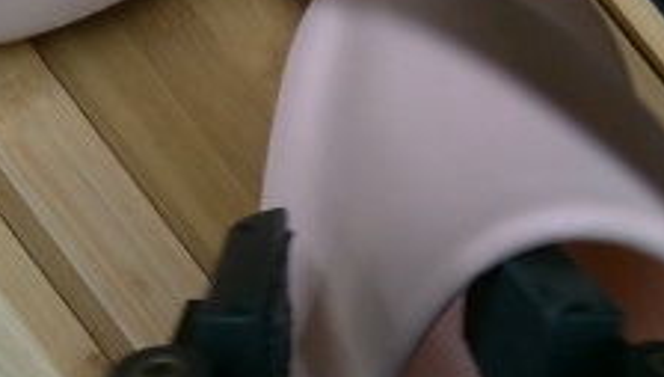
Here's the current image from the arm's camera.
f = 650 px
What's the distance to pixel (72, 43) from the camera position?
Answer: about 15.5 cm
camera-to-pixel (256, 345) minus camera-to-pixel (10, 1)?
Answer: about -6.4 cm
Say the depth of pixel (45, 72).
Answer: about 14.8 cm
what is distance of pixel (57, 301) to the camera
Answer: about 30.6 cm
